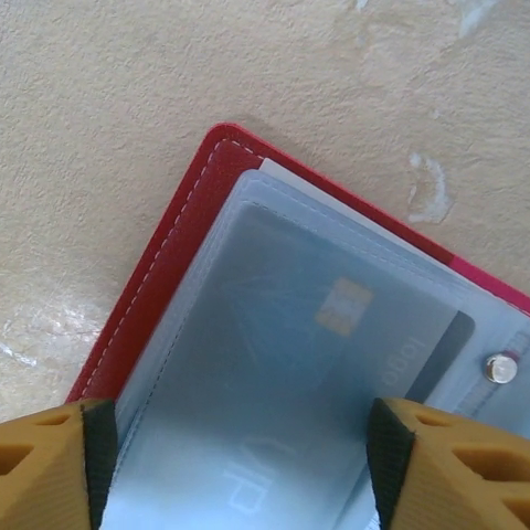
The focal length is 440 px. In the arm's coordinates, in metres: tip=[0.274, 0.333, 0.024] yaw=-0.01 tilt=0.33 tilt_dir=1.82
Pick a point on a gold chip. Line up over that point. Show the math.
Gold chip: at (343, 304)
Where the gripper would land: (243, 411)
Gap right in the image ≈ 0.022 m
Gap up in the image ≈ 0.025 m
Image right, in the arm's axes = (cos(yaw), sin(yaw)) = (cos(-0.01), sin(-0.01)) = (1.000, -0.010)
Image up, in the arm's axes = (-sin(yaw), cos(yaw)) = (0.010, 1.000)
Move = gap right × image right + gap up × image up = 0.022 × (1.000, -0.010) + 0.025 × (0.010, 1.000) = (0.022, 0.025) m
New position = tip + move = (0.274, 0.333) + (0.022, 0.025) = (0.296, 0.358) m
Distance to move = √(0.022² + 0.025²) = 0.033 m
Lined up already (within 0.02 m)? 0.033 ≥ 0.02, so no
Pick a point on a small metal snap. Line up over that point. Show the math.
Small metal snap: at (499, 369)
Where the gripper would land: (243, 411)
Gap right in the image ≈ 0.056 m
Gap up in the image ≈ 0.012 m
Image right, in the arm's axes = (cos(yaw), sin(yaw)) = (cos(-0.01), sin(-0.01)) = (1.000, -0.010)
Image up, in the arm's axes = (-sin(yaw), cos(yaw)) = (0.010, 1.000)
Move = gap right × image right + gap up × image up = 0.056 × (1.000, -0.010) + 0.012 × (0.010, 1.000) = (0.056, 0.011) m
New position = tip + move = (0.274, 0.333) + (0.056, 0.011) = (0.330, 0.344) m
Distance to move = √(0.056² + 0.011²) = 0.057 m
Lined up already (within 0.02 m)? 0.057 ≥ 0.02, so no
